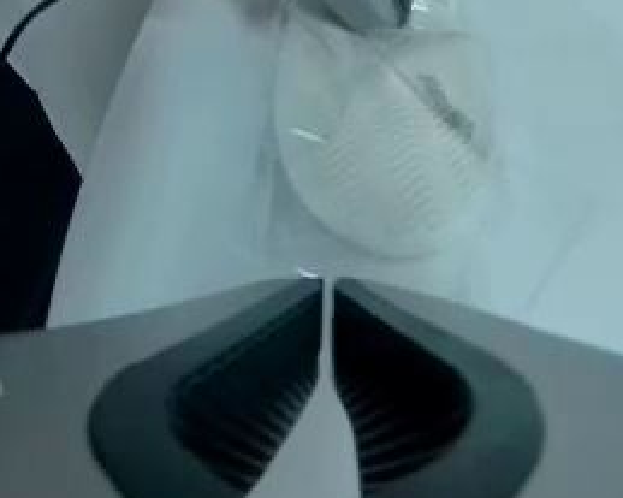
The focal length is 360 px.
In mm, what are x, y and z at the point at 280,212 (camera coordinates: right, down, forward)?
(-13, -15, 158)

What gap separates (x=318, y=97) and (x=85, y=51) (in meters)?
0.48

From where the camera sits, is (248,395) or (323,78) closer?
(248,395)

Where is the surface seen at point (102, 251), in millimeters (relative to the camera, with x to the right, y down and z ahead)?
(-88, 6, 150)

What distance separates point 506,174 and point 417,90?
64 millimetres

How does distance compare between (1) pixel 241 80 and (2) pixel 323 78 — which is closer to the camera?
(2) pixel 323 78

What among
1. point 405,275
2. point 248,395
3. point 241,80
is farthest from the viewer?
point 241,80

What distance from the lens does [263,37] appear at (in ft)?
0.65

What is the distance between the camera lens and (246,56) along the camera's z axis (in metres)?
0.19

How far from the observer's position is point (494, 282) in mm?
148

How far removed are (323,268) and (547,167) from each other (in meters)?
0.13

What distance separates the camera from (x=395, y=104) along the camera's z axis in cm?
14.6

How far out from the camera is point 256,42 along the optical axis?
0.638 feet

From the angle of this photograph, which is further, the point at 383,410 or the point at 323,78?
the point at 323,78

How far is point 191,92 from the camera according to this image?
0.18 metres

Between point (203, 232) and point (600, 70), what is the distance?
27.8 cm

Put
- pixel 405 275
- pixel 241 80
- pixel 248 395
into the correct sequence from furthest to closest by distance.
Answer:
1. pixel 241 80
2. pixel 405 275
3. pixel 248 395

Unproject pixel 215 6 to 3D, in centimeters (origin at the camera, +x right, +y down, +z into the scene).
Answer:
(-7.2, -16.2, 21.0)

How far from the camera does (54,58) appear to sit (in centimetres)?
36.3

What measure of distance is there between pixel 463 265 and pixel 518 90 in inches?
4.83

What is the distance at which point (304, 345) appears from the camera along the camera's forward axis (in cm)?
10.8

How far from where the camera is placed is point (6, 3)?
0.825 feet

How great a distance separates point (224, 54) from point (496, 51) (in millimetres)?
180
